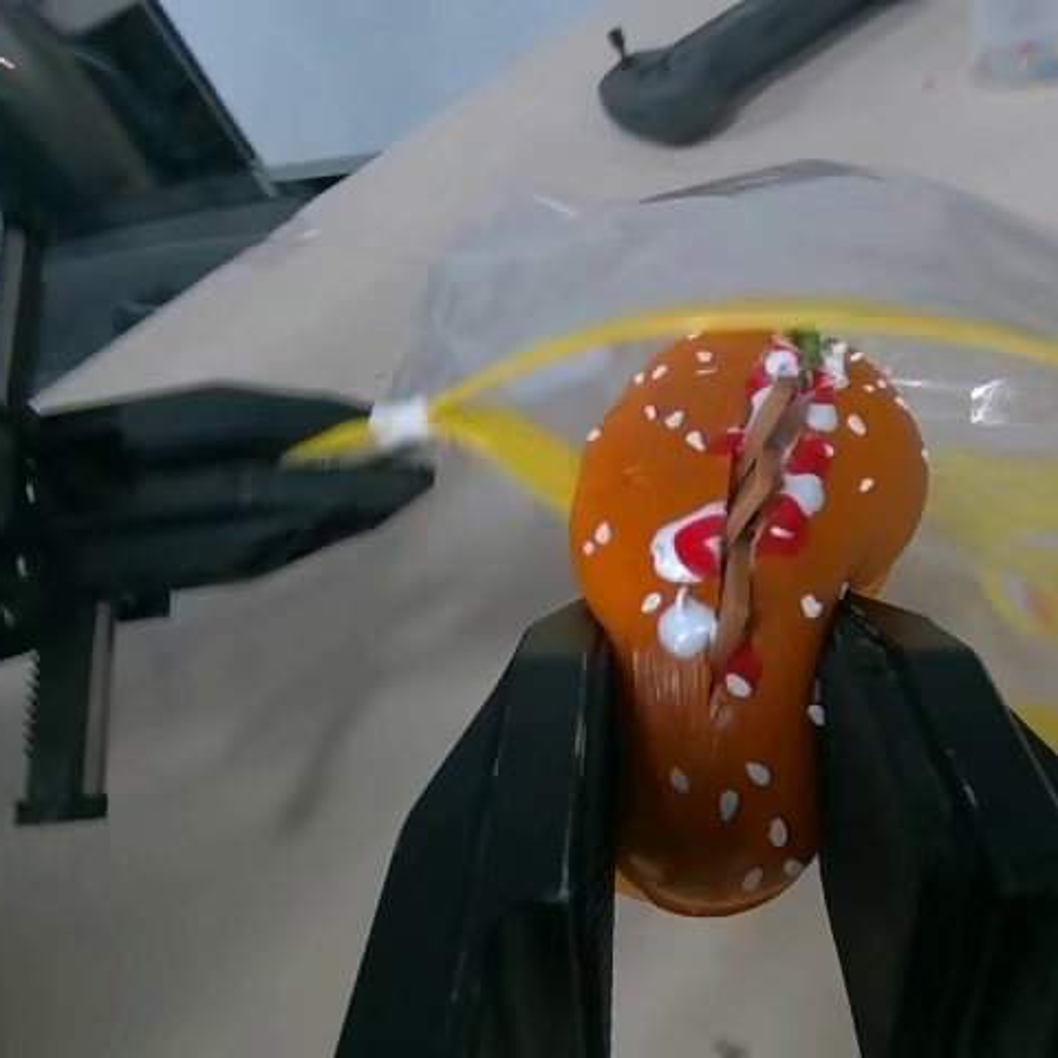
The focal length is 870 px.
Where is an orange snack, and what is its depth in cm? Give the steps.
Pixel: (754, 483)
Edge pixels: (628, 881), (798, 336)
Size in pixels = √((798 - 628)² + (881 - 336)²) = 571 px
Real size ≈ 5.7 cm
Depth = focal length × real size / size in pixels = 870 × 5.7 / 571 = 8.7 cm
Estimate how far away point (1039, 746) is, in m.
0.07
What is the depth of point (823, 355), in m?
0.09
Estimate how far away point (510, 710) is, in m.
0.07
